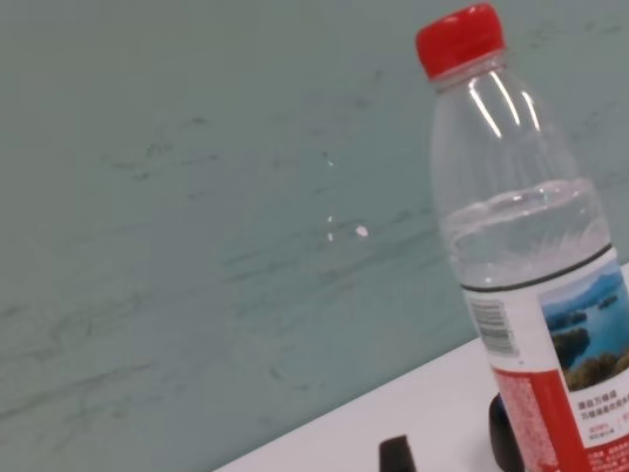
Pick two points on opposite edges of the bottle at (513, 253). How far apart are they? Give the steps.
True size ≈ 6.1 cm
Edges: (455, 272), (607, 224)
Size in the image = sqrt((607 - 455)^2 + (272 - 224)^2) = 159 px
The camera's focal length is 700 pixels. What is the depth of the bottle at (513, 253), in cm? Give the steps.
Depth = focal length * true size / size in the image = 700 * 6.1 / 159 = 26.9 cm
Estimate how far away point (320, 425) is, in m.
0.541
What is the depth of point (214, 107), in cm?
50.7
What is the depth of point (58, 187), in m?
0.472
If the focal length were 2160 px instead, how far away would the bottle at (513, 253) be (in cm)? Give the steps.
Depth = focal length * true size / size in the image = 2160 * 6.1 / 159 = 82.9 cm
